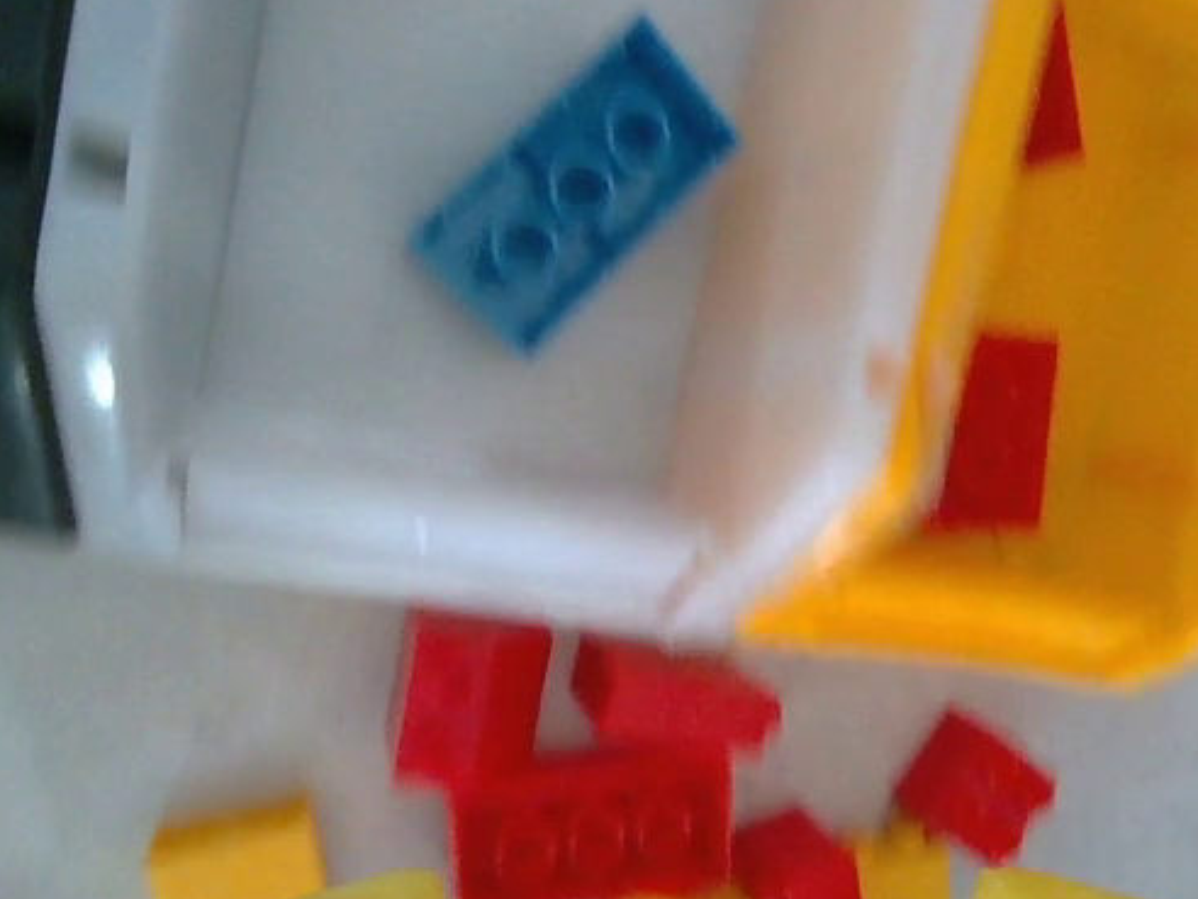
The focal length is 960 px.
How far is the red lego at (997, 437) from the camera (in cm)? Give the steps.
Real size ≈ 4.7 cm
Edge pixels: (981, 529), (1017, 335)
Size in the image = sqrt((1017 - 981)^2 + (529 - 335)^2) = 197 px
Depth = focal length * real size / size in the image = 960 * 4.7 / 197 = 22.9 cm
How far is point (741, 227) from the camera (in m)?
0.205
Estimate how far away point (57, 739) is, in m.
0.193
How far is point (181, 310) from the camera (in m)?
0.149
